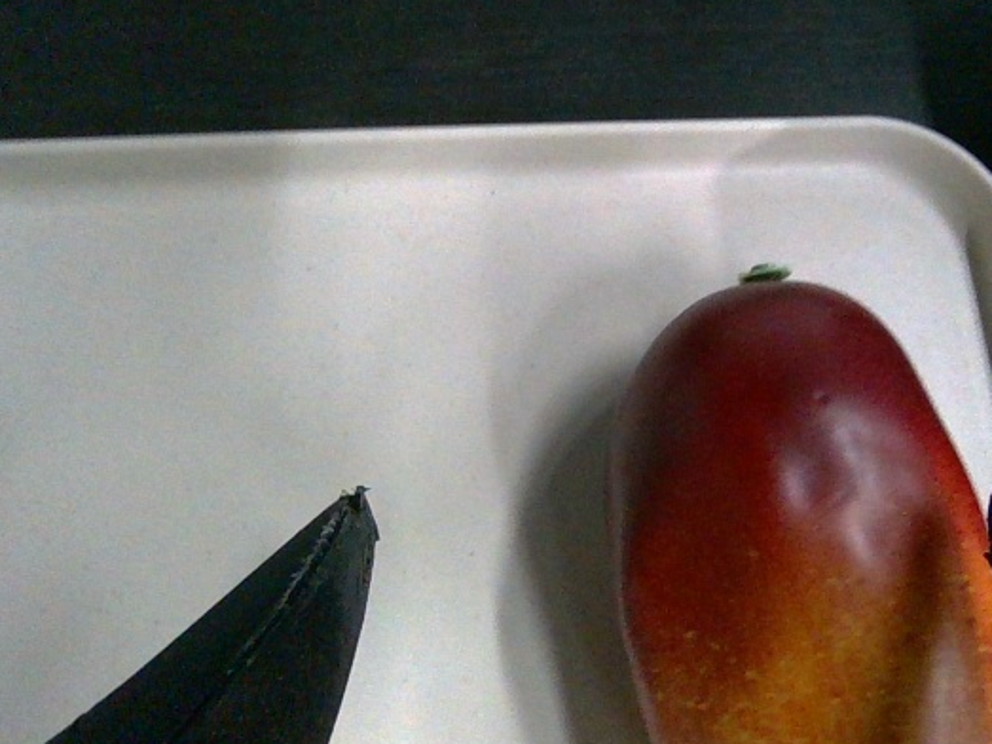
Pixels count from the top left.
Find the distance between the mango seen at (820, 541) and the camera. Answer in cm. I'd say 10.3 centimeters.
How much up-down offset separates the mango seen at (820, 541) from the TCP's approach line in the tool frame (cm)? Shift 0.6 centimeters down to line up.
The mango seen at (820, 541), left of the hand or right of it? right
